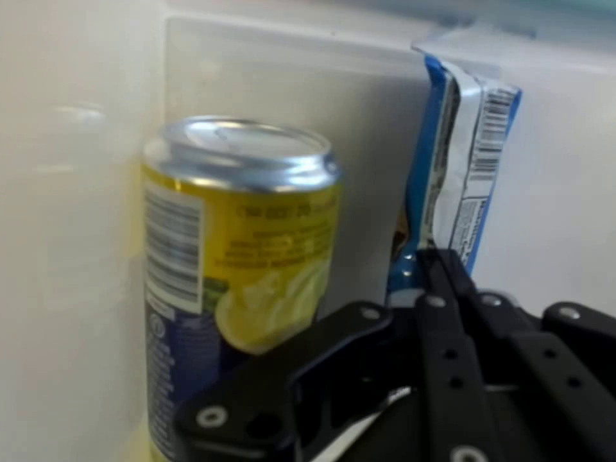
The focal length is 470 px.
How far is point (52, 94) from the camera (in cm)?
15.1
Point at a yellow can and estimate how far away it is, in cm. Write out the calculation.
Location: (243, 256)
Opposite edges: (144, 288), (327, 283)
Span in the image = √((327 − 144)² + (288 − 283)²) = 183 px
True span ≈ 5.3 cm
Depth = focal length × true span ÷ span in the image = 470 × 5.3 ÷ 183 = 13.6 cm
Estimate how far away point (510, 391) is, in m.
0.097
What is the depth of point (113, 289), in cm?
18.3
